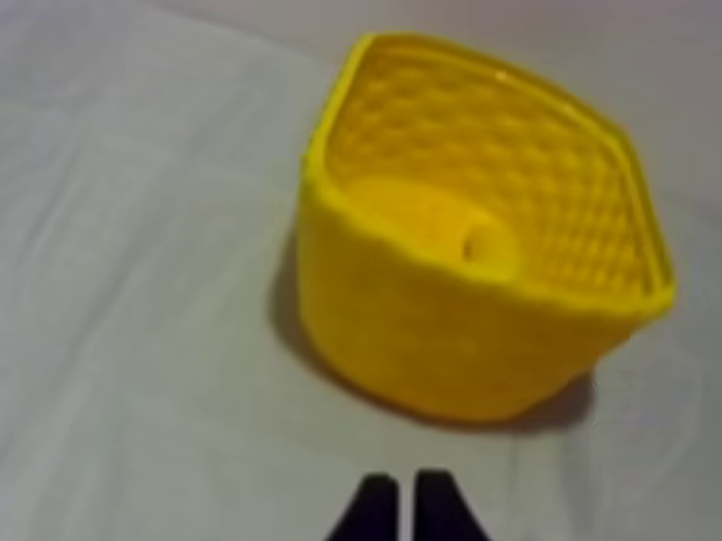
The physical width of the basket comes out to 6.3 inches.
The distance between the camera and the banana comes out to 18.4 inches.
